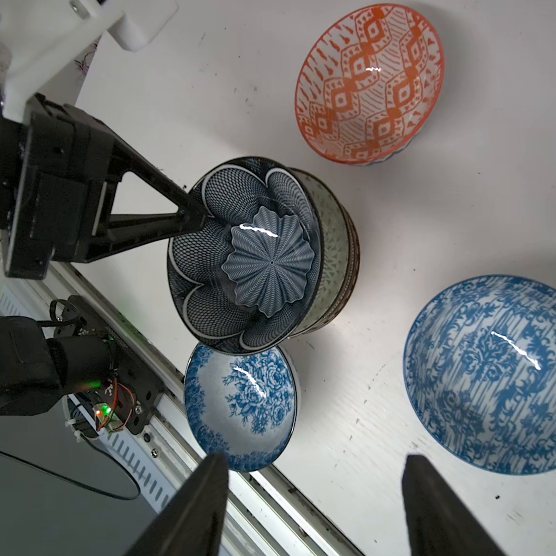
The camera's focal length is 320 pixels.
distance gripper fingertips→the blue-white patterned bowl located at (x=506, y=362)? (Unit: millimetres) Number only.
212
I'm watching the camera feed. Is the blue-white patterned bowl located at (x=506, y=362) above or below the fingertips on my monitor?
above
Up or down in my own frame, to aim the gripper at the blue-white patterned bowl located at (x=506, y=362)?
down
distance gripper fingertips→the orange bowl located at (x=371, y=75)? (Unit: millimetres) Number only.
306
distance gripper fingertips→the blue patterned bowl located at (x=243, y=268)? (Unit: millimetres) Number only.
170
